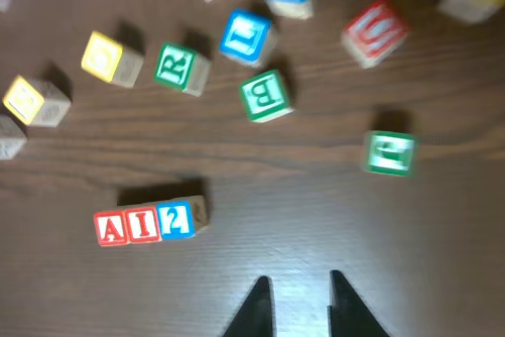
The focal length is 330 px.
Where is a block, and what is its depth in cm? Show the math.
Position in the image: (111, 61)
Edge pixels: (103, 79), (120, 44)
Span in pixels = sqrt((120 - 103)**2 + (79 - 44)**2) = 39 px
Actual span ~ 3.1 cm
Depth = focal length * actual span / span in pixels = 330 * 3.1 / 39 = 26.2 cm
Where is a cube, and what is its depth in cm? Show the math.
Position in the image: (183, 67)
Edge pixels: (158, 61), (208, 77)
Span in pixels = sqrt((208 - 158)**2 + (77 - 61)**2) = 52 px
Actual span ~ 4.0 cm
Depth = focal length * actual span / span in pixels = 330 * 4.0 / 52 = 25.4 cm
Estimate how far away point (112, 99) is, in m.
0.296
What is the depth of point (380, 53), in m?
0.230
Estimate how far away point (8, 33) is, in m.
0.304
